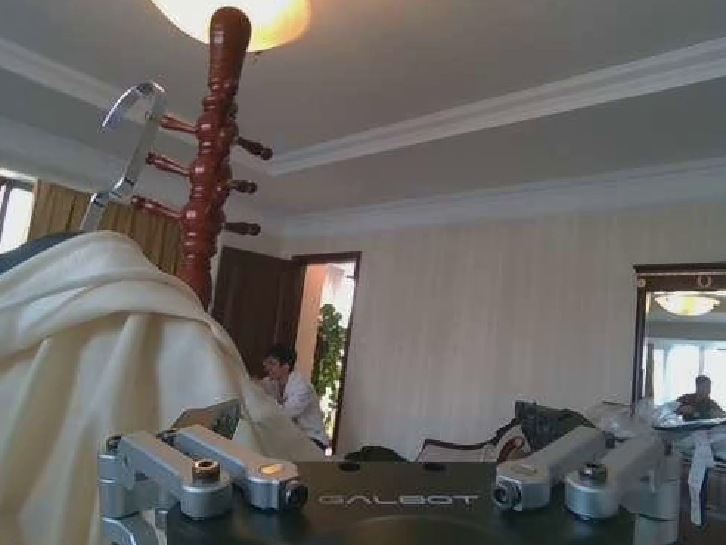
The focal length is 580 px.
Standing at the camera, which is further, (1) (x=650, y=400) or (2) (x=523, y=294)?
(2) (x=523, y=294)

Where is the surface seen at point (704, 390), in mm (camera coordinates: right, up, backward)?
(1840, -638, -3122)

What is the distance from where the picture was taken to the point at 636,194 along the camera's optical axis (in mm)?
3626

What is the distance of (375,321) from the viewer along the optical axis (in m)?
4.906

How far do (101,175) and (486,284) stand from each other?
10.210ft

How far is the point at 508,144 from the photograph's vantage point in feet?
11.341

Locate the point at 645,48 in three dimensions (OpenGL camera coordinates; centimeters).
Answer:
(124.8, 99.2, -257.3)

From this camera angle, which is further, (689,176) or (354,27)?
(689,176)

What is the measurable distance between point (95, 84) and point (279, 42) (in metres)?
2.032

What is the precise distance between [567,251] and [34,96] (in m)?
3.561

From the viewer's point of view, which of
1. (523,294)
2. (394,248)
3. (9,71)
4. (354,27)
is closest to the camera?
(354,27)

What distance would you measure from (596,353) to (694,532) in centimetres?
117.5

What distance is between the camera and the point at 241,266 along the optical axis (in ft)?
17.718

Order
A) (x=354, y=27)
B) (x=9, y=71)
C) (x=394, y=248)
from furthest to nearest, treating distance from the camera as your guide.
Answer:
(x=394, y=248), (x=9, y=71), (x=354, y=27)

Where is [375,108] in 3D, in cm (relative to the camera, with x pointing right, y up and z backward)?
(7.5, 99.2, -351.6)

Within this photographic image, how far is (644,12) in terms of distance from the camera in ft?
7.706

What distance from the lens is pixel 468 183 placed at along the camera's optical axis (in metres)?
4.228

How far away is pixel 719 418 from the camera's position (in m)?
3.048

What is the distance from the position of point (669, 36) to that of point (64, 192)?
473.0cm

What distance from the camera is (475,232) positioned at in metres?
4.389

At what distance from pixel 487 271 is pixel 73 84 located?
118.38 inches

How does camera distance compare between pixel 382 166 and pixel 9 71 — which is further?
pixel 382 166

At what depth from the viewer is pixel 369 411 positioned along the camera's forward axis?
4731 millimetres
